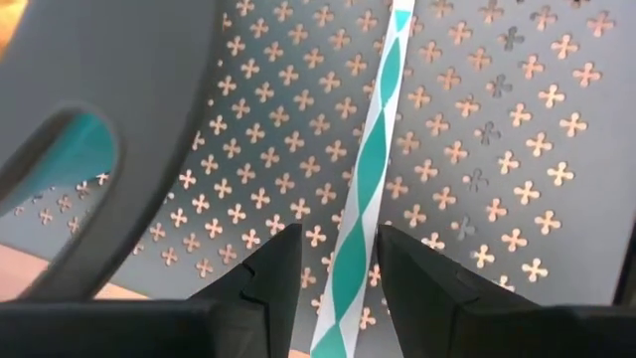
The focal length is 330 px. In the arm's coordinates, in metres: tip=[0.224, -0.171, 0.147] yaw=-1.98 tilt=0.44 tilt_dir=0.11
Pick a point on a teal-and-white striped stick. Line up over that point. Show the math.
Teal-and-white striped stick: at (370, 166)
Spot straight below the gripper: (351, 232)
Gap right in the picture: about 0.006 m
Gap up in the picture: about 0.023 m
Picture right, in the arm's axes = (cos(yaw), sin(yaw)) = (cos(-1.98), sin(-1.98)) = (-0.398, -0.917)
Picture up, in the arm's axes = (-sin(yaw), cos(yaw)) = (0.917, -0.398)
Move = gap right * picture right + gap up * picture up = 0.006 * (-0.398, -0.917) + 0.023 * (0.917, -0.398) = (0.019, -0.015) m
New position = tip + move = (0.224, -0.171) + (0.019, -0.015) = (0.243, -0.186) m
Length of the move = sqrt(0.019^2 + (-0.015)^2) = 0.024 m
Lined up to begin with (within 0.02 m)? 0.024 >= 0.02, so no
